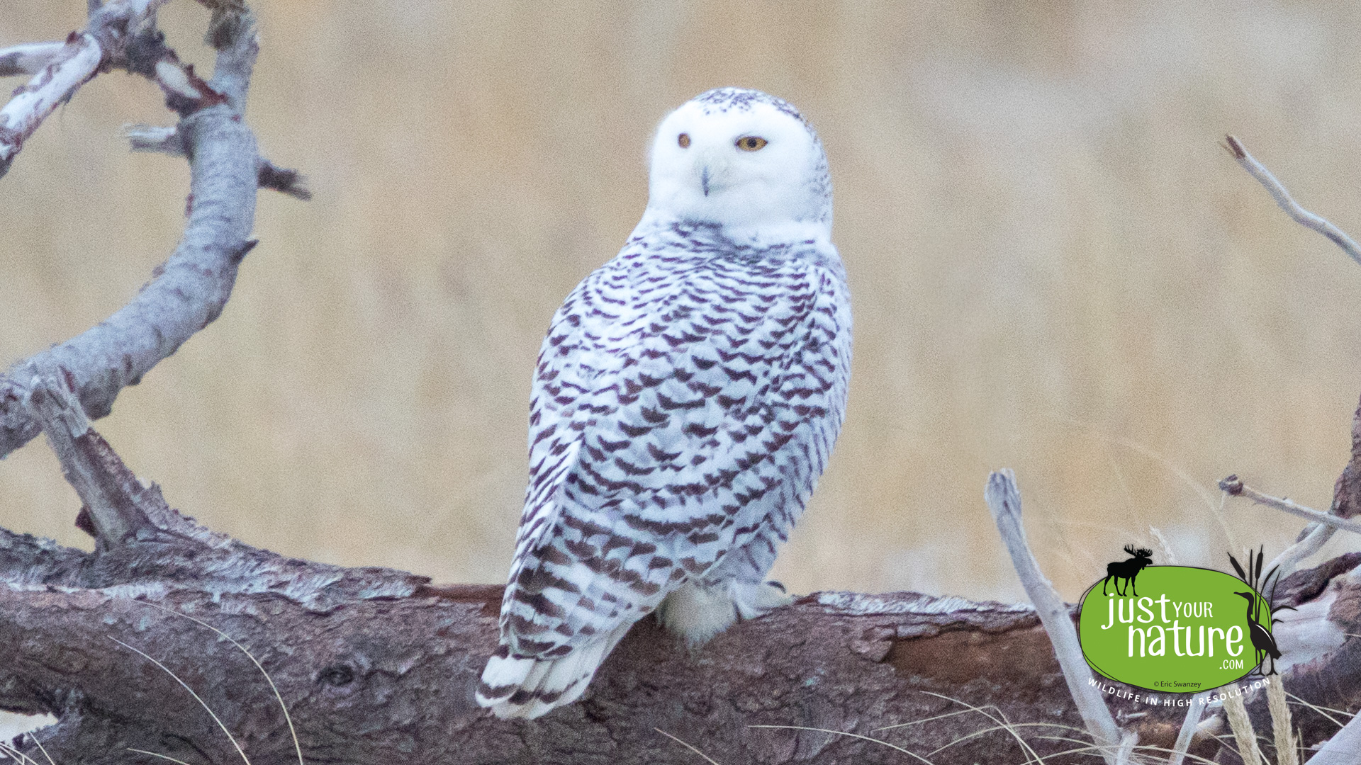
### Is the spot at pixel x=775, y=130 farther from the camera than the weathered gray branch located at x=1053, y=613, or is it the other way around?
The spot at pixel x=775, y=130

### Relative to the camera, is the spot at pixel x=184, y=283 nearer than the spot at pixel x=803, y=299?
No

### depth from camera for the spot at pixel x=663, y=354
Approx. 178 cm

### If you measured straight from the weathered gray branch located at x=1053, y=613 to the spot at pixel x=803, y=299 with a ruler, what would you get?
Approx. 50 cm

